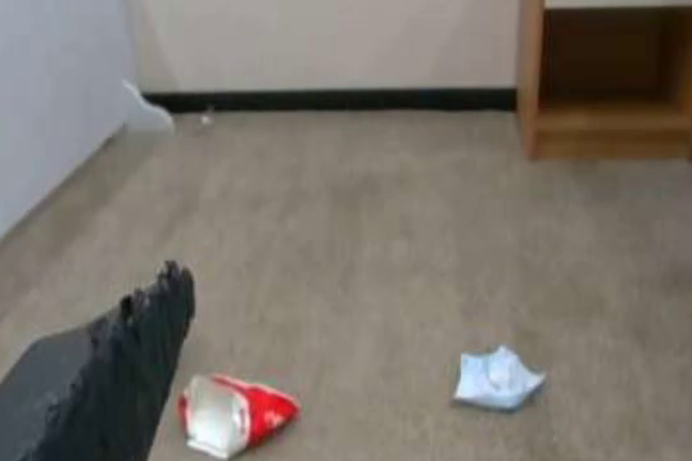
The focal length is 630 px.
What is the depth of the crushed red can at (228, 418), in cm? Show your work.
Physical size ≈ 14.0 cm
Edges: (179, 406), (276, 430)
Size in the image = √((276 − 179)² + (430 − 406)²) = 100 px
Depth = focal length × physical size ÷ size in the image = 630 × 14.0 ÷ 100 = 88.2 cm
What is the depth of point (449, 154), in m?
1.574
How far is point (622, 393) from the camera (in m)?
0.912
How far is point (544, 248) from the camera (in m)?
1.222
